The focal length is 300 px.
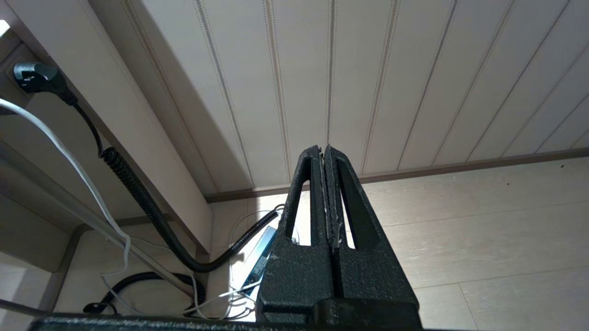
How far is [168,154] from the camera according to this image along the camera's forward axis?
2.410 feet

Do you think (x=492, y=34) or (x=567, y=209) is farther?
(x=567, y=209)

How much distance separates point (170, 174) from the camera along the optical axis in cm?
71.4

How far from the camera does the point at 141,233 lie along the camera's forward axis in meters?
1.02

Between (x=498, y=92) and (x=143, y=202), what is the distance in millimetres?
834

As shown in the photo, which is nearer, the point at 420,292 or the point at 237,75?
the point at 237,75

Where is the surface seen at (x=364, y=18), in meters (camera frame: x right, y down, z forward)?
(0.131, -0.282, 0.554)

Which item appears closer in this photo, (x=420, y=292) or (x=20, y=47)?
(x=20, y=47)

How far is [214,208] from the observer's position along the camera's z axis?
1045 mm

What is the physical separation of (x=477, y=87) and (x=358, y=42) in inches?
12.86

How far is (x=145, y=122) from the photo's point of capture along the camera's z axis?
2.062 feet

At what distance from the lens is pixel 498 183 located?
977 millimetres

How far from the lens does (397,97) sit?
0.72 metres

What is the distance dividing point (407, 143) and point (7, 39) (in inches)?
33.41

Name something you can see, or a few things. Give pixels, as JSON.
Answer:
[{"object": "black coiled cable", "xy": [137, 193]}]

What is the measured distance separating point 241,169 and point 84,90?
1.792ft

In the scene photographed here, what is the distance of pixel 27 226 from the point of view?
0.86 meters

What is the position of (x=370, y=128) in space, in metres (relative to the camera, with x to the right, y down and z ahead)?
(0.205, -0.105, 0.806)
